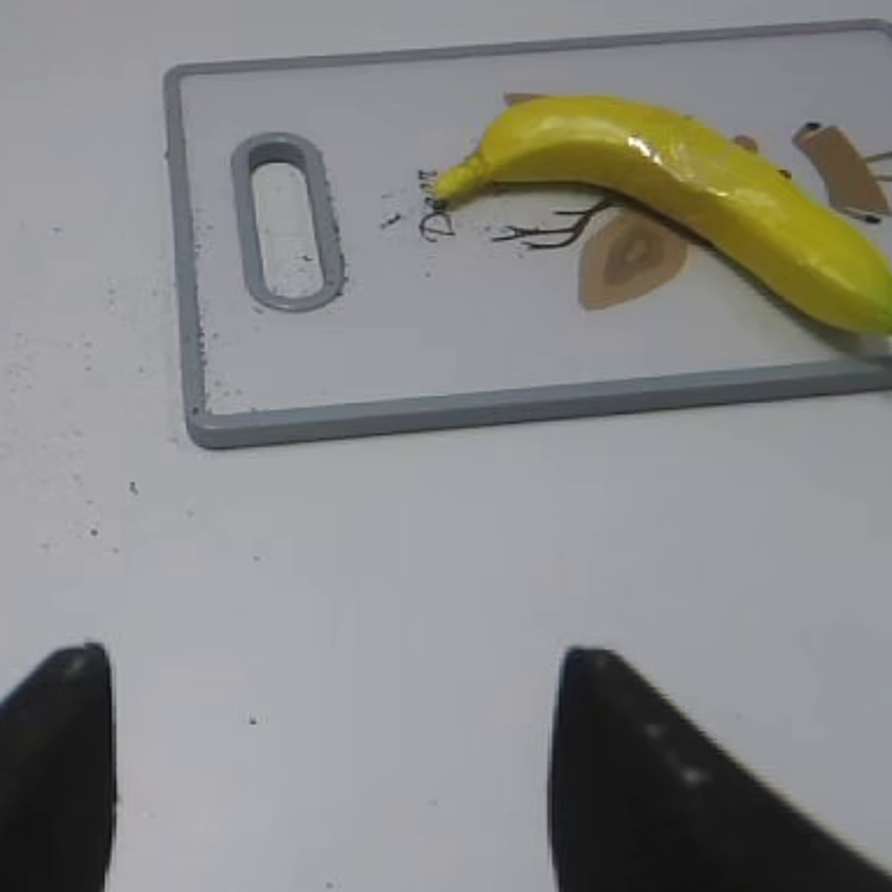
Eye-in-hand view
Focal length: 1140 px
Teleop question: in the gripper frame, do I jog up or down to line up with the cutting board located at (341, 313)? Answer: down
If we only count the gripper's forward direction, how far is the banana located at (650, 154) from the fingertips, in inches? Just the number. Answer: 14.7
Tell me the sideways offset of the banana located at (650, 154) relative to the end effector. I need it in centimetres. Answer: 13.2 to the right
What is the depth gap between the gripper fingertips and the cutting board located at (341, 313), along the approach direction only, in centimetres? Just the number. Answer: 33.9
